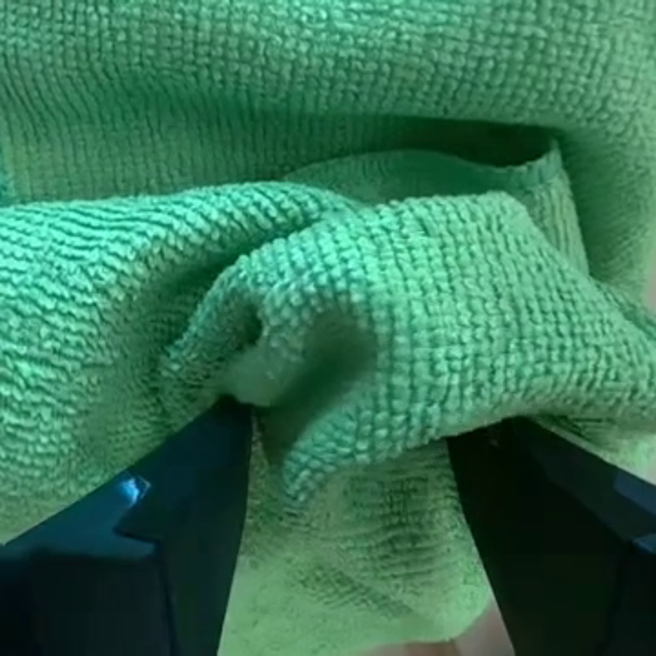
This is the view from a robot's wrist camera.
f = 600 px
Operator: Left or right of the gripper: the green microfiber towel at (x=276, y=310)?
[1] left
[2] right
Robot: [1] left
